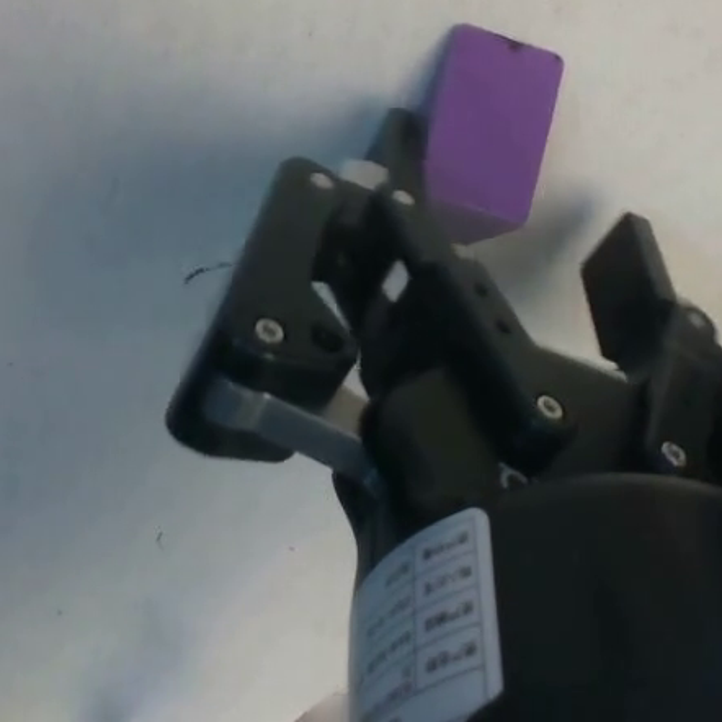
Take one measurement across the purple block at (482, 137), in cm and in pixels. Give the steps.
Real span ≈ 2.8 cm
Edge pixels: (428, 125), (542, 152)
Span in the image = √((542 - 428)² + (152 - 125)²) = 117 px
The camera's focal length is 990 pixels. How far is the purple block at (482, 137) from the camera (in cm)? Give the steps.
Distance = focal length · real span / span in the image = 990 · 2.8 / 117 = 23.7 cm
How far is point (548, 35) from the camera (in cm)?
23.8
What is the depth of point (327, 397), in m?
0.152
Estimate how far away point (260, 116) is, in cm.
25.1
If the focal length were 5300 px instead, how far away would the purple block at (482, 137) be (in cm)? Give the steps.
Distance = focal length · real span / span in the image = 5300 · 2.8 / 117 = 126.8 cm
